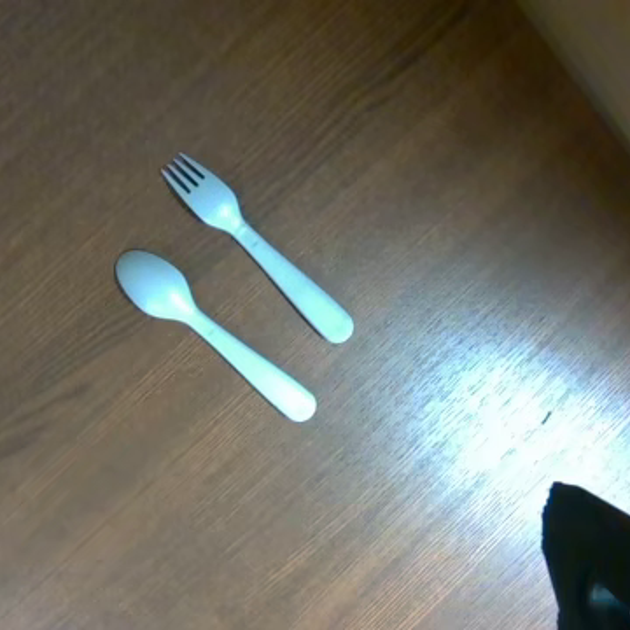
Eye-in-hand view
In this wrist-cam shot, is the fork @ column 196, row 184 on the left or the right side of the fingers? Left
Say whether the arm needs to shift left or right to align with the white spoon @ column 153, row 282. Left
What is the forward (approach-axis) distance from the jaw tips to the fork? Round it. Approximately 11 in
